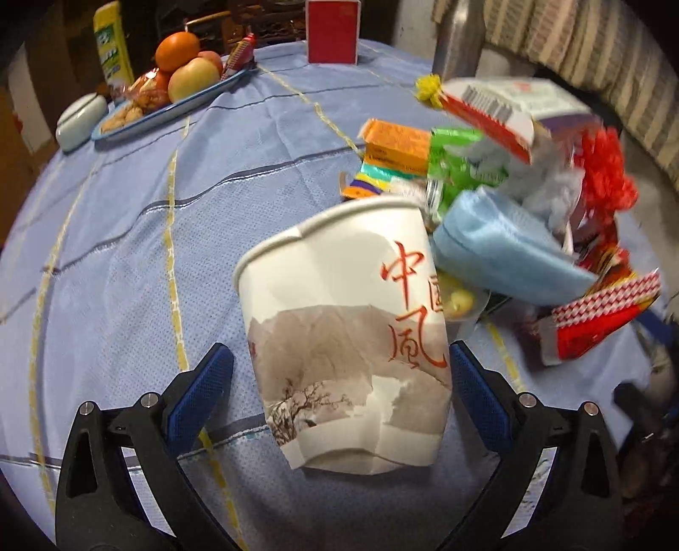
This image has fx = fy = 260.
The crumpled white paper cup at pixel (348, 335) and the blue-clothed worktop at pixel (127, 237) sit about 17.9 cm from each other.
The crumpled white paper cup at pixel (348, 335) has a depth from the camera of 7.7 cm.
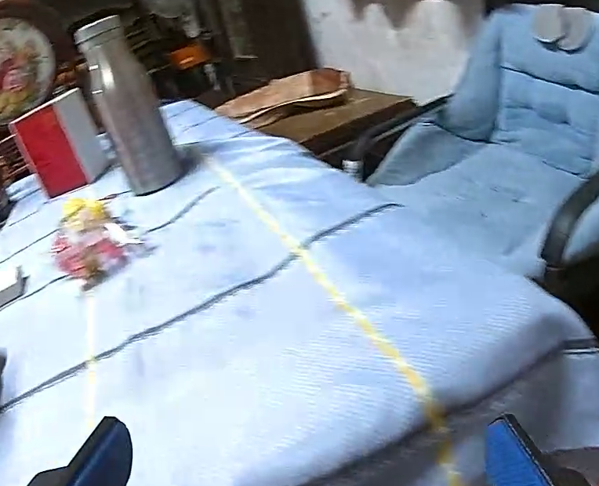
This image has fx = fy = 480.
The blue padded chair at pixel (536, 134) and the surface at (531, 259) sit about 37.0 cm from each other.
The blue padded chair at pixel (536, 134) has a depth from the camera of 90.1 cm.
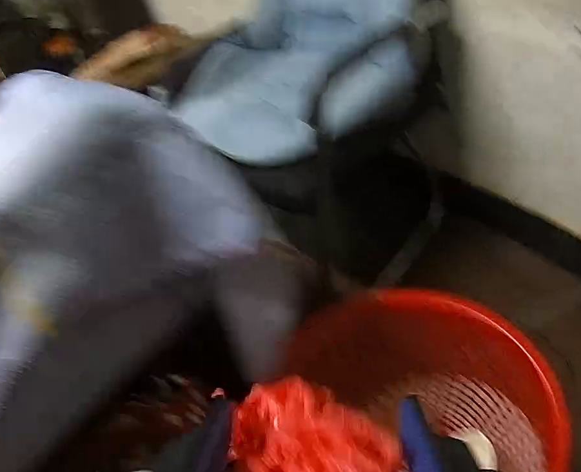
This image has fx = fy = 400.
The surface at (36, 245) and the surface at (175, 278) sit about 6.7 cm from each other.
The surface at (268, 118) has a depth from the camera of 73.1 cm.
